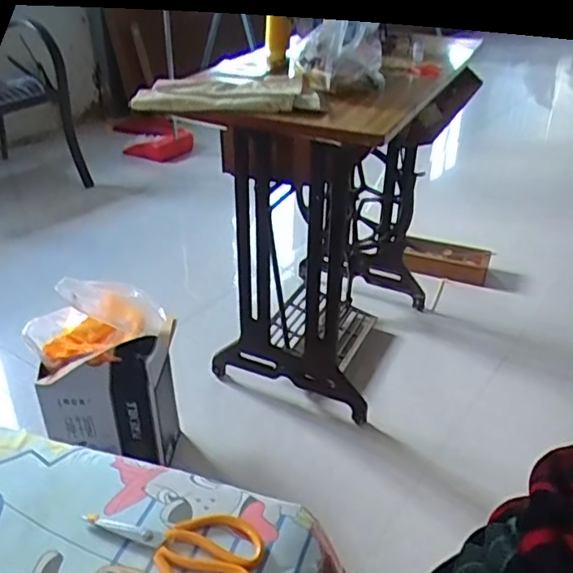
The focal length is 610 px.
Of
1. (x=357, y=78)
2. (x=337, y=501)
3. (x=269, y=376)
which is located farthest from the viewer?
(x=269, y=376)

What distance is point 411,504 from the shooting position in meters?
1.220

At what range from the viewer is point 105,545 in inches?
25.19

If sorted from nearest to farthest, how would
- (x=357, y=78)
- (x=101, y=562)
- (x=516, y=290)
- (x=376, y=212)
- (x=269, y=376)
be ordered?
1. (x=101, y=562)
2. (x=357, y=78)
3. (x=269, y=376)
4. (x=376, y=212)
5. (x=516, y=290)

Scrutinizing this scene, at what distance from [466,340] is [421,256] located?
0.349 meters

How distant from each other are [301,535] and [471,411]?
87.7 cm

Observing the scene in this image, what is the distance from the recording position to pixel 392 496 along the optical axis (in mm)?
1235

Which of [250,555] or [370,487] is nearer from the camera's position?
[250,555]

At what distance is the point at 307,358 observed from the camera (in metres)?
1.392

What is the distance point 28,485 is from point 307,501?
0.669 meters

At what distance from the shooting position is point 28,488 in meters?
0.704

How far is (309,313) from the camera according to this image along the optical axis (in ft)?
4.503

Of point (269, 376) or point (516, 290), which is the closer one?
point (269, 376)

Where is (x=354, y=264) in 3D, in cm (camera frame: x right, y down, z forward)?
(19.4, -6.4, 175.8)

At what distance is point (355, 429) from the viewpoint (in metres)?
1.362

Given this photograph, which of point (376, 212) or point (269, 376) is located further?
point (376, 212)

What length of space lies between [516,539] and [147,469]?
521 millimetres

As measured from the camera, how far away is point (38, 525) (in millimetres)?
664

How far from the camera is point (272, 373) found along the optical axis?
4.700 ft

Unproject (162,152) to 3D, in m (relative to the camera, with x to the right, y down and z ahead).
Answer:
(-0.575, -0.620, 2.844)

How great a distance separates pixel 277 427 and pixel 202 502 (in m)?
0.706

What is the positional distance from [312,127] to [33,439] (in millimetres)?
589

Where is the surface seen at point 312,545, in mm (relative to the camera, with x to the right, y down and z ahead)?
(28, 287, 679)
